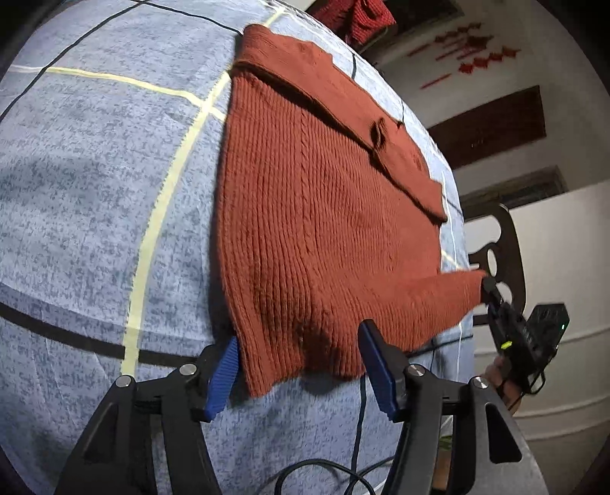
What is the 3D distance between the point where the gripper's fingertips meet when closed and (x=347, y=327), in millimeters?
30

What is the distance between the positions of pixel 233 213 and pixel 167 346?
7.8cm

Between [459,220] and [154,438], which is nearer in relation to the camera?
[154,438]

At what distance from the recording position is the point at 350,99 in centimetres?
25.4

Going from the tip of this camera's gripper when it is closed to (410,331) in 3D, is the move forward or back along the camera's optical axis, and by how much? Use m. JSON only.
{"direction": "forward", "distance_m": 0.036}

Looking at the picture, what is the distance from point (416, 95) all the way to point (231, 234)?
9.409 feet

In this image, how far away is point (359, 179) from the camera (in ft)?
0.690

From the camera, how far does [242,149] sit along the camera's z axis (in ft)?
0.440

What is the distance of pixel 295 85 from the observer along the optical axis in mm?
167

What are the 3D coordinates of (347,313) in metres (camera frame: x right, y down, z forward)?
(0.029, 0.033, 0.143)

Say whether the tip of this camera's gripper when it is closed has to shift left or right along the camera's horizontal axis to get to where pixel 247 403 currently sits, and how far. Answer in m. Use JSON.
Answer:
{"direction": "left", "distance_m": 0.029}

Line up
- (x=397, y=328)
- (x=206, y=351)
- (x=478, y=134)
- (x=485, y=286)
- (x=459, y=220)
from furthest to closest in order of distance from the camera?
(x=478, y=134)
(x=459, y=220)
(x=485, y=286)
(x=397, y=328)
(x=206, y=351)

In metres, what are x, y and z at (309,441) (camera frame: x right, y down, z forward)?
(0.006, 0.125, 0.128)

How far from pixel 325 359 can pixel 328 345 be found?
0.012 metres

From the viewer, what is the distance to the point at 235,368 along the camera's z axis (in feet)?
0.320

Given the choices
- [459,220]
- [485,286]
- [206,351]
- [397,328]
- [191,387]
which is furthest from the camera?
[459,220]

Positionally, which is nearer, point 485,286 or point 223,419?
point 223,419

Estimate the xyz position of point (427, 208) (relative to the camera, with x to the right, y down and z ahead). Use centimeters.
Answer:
(18.7, -7.9, 30.7)

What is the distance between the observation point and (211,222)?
4.72 inches

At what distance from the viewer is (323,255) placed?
0.521 ft

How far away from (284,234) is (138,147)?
10.4cm

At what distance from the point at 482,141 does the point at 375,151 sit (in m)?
3.077

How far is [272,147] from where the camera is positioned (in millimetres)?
150

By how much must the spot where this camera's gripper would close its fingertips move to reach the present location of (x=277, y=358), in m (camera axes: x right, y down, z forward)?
(-0.013, 0.019, -0.008)

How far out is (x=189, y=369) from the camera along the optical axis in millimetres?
73

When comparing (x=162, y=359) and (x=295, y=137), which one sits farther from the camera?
(x=295, y=137)

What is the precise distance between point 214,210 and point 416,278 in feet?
0.734
